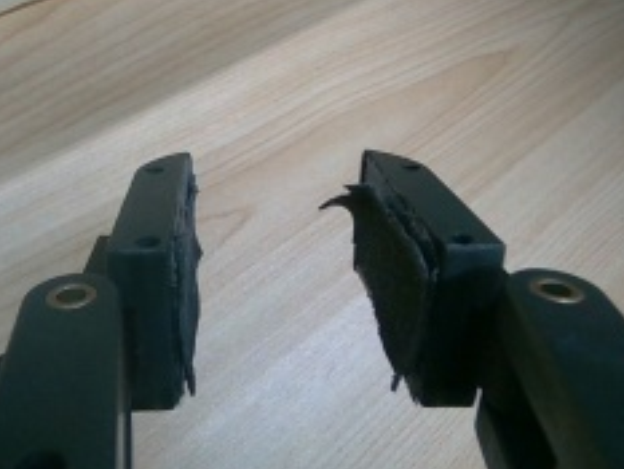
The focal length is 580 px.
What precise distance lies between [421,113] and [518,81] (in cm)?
5.7

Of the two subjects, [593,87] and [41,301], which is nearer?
[41,301]

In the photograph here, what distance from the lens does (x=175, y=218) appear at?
0.084 meters

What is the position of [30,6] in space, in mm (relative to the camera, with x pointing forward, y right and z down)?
(161, -84, -68)

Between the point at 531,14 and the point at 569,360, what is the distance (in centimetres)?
24.2

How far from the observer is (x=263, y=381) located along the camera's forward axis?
0.562 ft

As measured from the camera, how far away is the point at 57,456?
0.166 ft

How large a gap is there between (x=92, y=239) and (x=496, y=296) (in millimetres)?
113

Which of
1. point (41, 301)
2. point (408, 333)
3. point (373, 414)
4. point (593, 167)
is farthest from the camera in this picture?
point (593, 167)

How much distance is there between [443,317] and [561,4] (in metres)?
0.249

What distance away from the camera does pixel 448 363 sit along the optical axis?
88 mm

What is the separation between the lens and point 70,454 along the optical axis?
0.051 meters

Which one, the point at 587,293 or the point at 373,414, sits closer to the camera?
the point at 587,293

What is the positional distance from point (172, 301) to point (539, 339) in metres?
0.045

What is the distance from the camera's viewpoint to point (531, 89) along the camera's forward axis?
0.845 feet

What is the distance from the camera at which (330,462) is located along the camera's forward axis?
17.6 cm

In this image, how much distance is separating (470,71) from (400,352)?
0.179 m

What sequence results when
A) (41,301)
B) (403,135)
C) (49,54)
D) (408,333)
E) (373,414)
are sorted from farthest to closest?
(403,135) → (373,414) → (49,54) → (408,333) → (41,301)

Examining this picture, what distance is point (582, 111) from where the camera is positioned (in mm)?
270

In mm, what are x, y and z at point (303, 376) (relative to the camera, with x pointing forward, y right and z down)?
(178, -3, 43)

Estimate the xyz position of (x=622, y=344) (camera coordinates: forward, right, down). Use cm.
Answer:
(7.0, 3.4, 1.2)

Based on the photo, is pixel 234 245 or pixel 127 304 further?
pixel 234 245

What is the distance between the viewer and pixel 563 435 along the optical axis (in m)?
0.062
